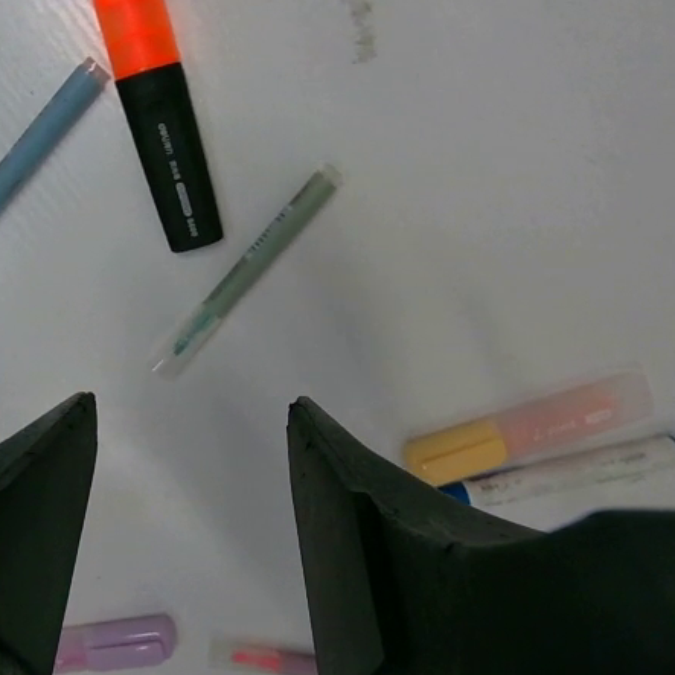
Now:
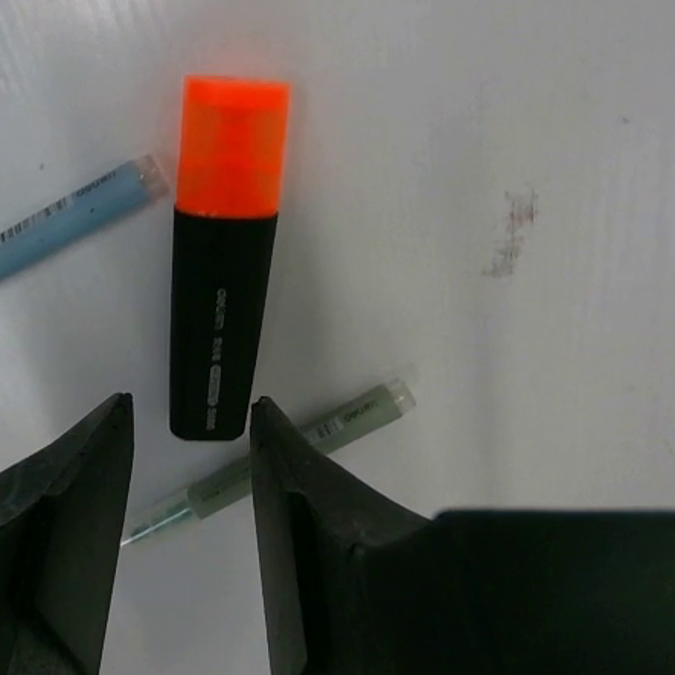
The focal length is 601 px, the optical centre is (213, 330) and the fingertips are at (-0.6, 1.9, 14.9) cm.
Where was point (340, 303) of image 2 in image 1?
[257, 118]
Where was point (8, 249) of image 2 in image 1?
[26, 144]
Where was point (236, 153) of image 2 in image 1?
[138, 27]
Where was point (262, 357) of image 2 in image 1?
[217, 173]
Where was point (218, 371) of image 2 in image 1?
[182, 186]
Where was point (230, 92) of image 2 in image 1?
out of view
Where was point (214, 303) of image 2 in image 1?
[159, 136]
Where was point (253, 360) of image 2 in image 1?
[205, 171]
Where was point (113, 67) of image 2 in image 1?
[52, 12]
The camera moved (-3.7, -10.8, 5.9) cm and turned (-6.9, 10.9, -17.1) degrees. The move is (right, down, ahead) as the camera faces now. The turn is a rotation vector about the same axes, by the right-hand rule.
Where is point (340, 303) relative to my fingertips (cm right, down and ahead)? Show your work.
In image 1: (257, 118)
Lens distortion: small
Corrected for the turn = (257, 118) rotated by (6.9, -10.9, 17.1) degrees = (218, 42)
Shift in y = 42 - 303 = -261 px
Pixels from centre = 42 - 330 = -288 px
Depth = (focal length · move down - pixels from centre · move ahead) / shift = (601 · (-10.8) - (-288) · 5.9) / (-261) = (-6490.8 - (-1699.2)) / (-261) = -4791.6 / (-261) = 18.4 cm
Right of the camera = (x - centre x) · depth / focal length = (340 - 213) · 18.4 / 601 = 3.9 cm
Down from the camera = (y - centre y) · depth / focal length = (303 - 330) · 18.4 / 601 = -0.8 cm
From the fingertips = (right, down, depth) - fingertips = (3.9, -0.8, 18.4) - (-0.6, 1.9, 14.9) = (4.5, -2.7, 3.5) cm
Would the fingertips close on that exact spot? no
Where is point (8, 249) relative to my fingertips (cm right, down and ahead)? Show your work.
In image 1: (26, 144)
Lens distortion: small
Corrected for the turn = (26, 144) rotated by (6.9, -10.9, 17.1) degrees = (-36, -28)
Shift in y = -28 - 249 = -277 px
Pixels from centre = -28 - 330 = -358 px
Depth = (focal length · move down - pixels from centre · move ahead) / shift = (601 · (-10.8) - (-358) · 5.9) / (-277) = (-6490.8 - (-2112.2)) / (-277) = -4378.6 / (-277) = 15.8 cm
Right of the camera = (x - centre x) · depth / focal length = (8 - 213) · 15.8 / 601 = -5.4 cm
Down from the camera = (y - centre y) · depth / focal length = (249 - 330) · 15.8 / 601 = -2.1 cm
From the fingertips = (right, down, depth) - fingertips = (-5.4, -2.1, 15.8) - (-0.6, 1.9, 14.9) = (-4.8, -4.0, 0.9) cm
Would the fingertips close on that exact spot? no
